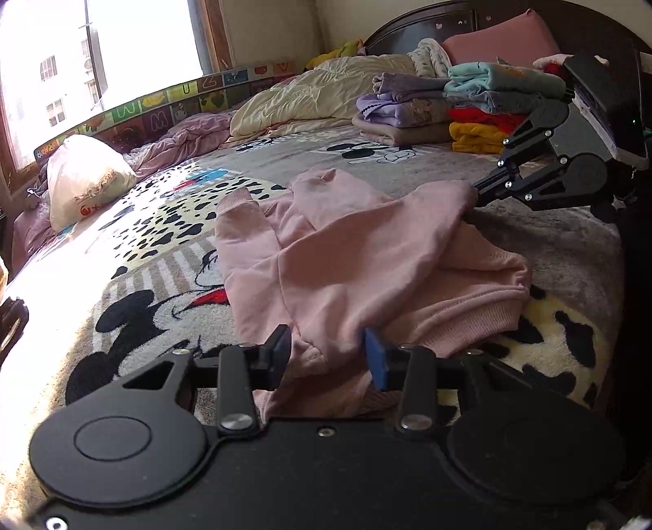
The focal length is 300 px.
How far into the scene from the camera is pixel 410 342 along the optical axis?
0.549 feet

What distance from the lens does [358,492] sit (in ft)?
0.138

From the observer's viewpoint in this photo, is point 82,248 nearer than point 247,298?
No

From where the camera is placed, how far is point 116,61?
1.158m

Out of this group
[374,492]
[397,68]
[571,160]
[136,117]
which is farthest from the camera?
[136,117]

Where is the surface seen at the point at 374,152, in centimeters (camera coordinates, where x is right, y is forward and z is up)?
(9.6, 59.5, 22.8)

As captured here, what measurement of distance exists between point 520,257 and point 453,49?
4.210 feet

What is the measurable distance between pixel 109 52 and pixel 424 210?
6.586ft

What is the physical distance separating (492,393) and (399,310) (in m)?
0.117

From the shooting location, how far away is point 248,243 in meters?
0.312

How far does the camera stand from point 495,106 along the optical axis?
39.1 centimetres

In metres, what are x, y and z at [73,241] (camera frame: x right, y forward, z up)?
(-0.666, 0.587, 0.055)

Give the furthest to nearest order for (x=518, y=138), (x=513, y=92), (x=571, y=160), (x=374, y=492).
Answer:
1. (x=513, y=92)
2. (x=518, y=138)
3. (x=571, y=160)
4. (x=374, y=492)

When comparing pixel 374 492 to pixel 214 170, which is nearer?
pixel 374 492

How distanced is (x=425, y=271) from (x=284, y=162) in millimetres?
545

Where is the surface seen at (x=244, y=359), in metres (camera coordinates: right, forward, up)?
(-0.026, 0.088, -0.030)

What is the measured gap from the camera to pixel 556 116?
0.702 feet

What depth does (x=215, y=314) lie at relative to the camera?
0.763ft

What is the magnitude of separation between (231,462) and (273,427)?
0.014 metres

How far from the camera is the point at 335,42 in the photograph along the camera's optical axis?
5.631 feet

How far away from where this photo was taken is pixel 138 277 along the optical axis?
0.320m

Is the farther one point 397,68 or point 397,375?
point 397,68

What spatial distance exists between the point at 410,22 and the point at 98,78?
1782 mm
